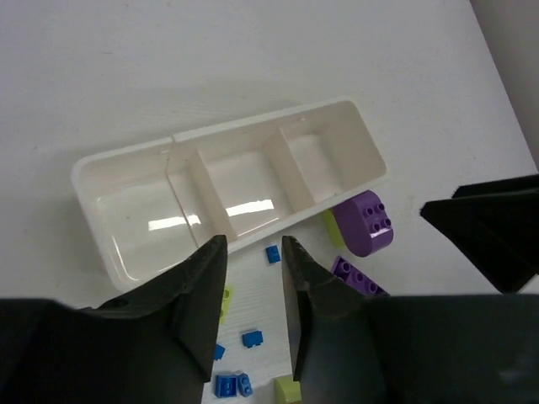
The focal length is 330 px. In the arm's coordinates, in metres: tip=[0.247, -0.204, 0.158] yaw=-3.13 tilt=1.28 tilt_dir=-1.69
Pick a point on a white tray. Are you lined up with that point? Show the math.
White tray: pixel (244, 178)
Going straight down, the gripper lands at: (190, 284)
Gap right in the picture ≈ 0.044 m
Gap up in the picture ≈ 0.105 m
Picture right, in the arm's axes = (cos(yaw), sin(yaw)) = (cos(-3.13), sin(-3.13)) = (-1.000, -0.012)
Picture up, in the arm's axes = (-sin(yaw), cos(yaw)) = (0.012, -1.000)
Move = gap right * picture right + gap up * picture up = 0.044 * (-1.000, -0.012) + 0.105 * (0.012, -1.000) = (-0.043, -0.106) m
Goal = tip + move = (0.247, -0.204) + (-0.043, -0.106) = (0.204, -0.310) m
Distance to move = sqrt((-0.043)^2 + (-0.106)^2) = 0.114 m
Lined up (within 0.02 m)? 0.114 >= 0.02, so no
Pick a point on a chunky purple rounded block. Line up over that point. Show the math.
Chunky purple rounded block: pixel (362, 219)
Going straight down, the gripper lands at: (190, 284)
Gap right in the picture ≈ 0.146 m
Gap up in the picture ≈ 0.062 m
Picture right, in the arm's axes = (cos(yaw), sin(yaw)) = (cos(-3.13), sin(-3.13)) = (-1.000, -0.012)
Picture up, in the arm's axes = (-sin(yaw), cos(yaw)) = (0.012, -1.000)
Move = gap right * picture right + gap up * picture up = 0.146 * (-1.000, -0.012) + 0.062 * (0.012, -1.000) = (-0.145, -0.064) m
Goal = tip + move = (0.247, -0.204) + (-0.145, -0.064) = (0.102, -0.268) m
Distance to move = sqrt((-0.145)^2 + (-0.064)^2) = 0.158 m
Already lined up (within 0.02 m)? 0.158 >= 0.02, so no
